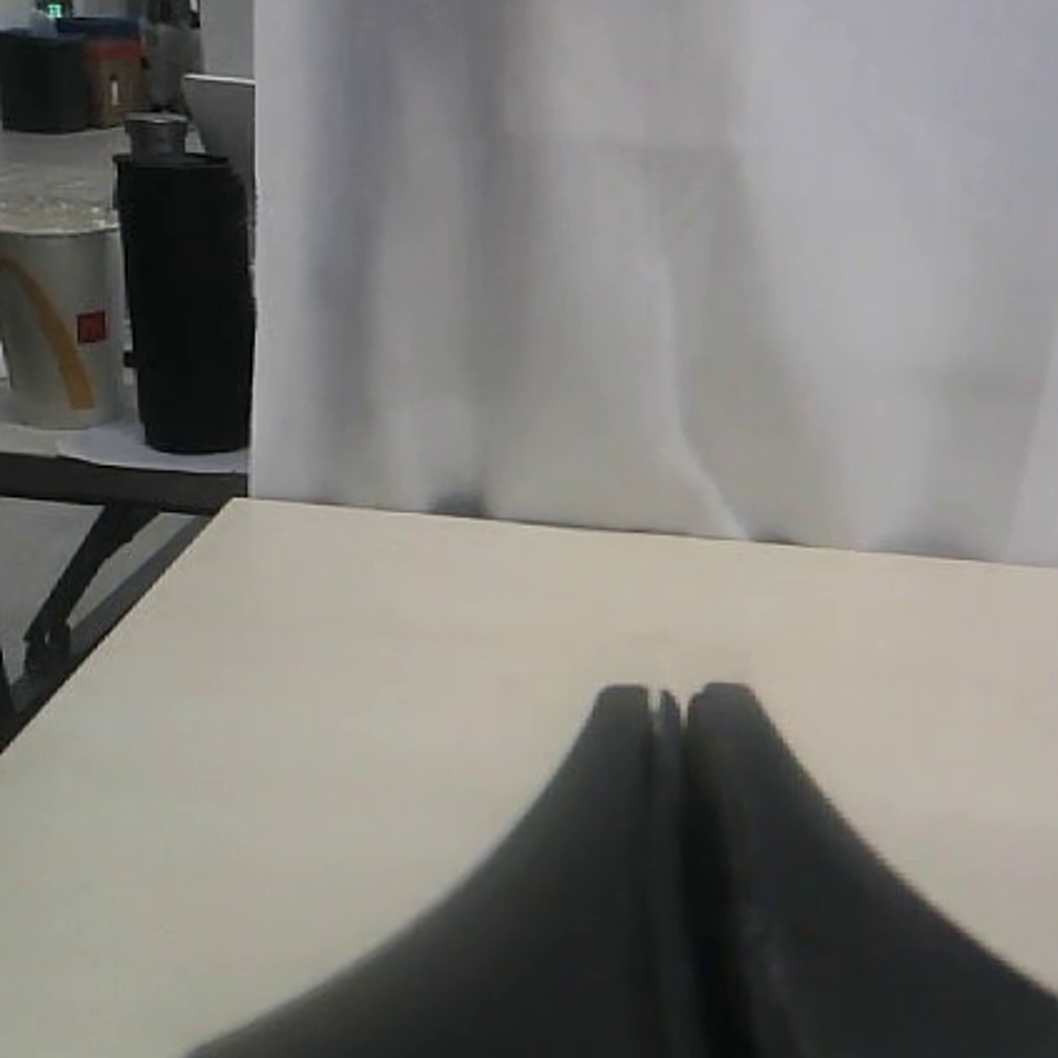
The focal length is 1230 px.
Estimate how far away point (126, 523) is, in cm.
95.0
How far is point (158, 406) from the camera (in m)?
0.808
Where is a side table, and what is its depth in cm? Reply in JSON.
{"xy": [71, 468], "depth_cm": 78.0}
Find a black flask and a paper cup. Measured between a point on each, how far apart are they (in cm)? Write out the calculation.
Black flask: pixel (191, 296), depth ≈ 77.6 cm
Paper cup: pixel (51, 321), depth ≈ 78.2 cm
Offset in the image plane ≈ 9.1 cm
Depth offset = 78.2 - 77.6 = 0.6 cm
Distance = √(offset in the image plane² + depth offset²) = √(9.1² + 0.6²) = 9.1 cm
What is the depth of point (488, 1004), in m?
0.063
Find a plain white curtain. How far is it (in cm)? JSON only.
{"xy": [896, 261], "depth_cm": 64.5}
